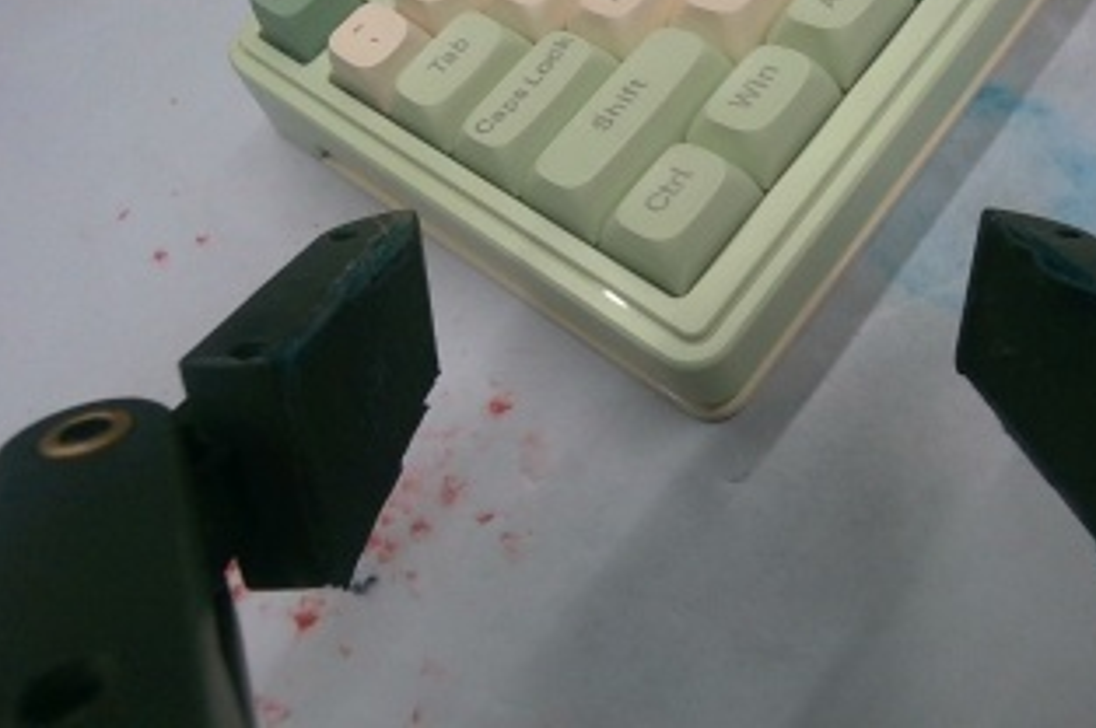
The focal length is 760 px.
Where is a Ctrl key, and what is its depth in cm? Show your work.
Location: (681, 211)
Edge pixels: (637, 271), (721, 159)
Apparent size = sqrt((721 - 637)^2 + (271 - 159)^2) = 140 px
Actual size: about 2.2 cm
Depth = focal length * actual size / apparent size = 760 * 2.2 / 140 = 11.9 cm
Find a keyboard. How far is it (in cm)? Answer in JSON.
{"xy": [646, 75], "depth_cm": 13.2}
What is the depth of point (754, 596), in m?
0.118
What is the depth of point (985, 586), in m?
0.110
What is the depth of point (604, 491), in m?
0.132
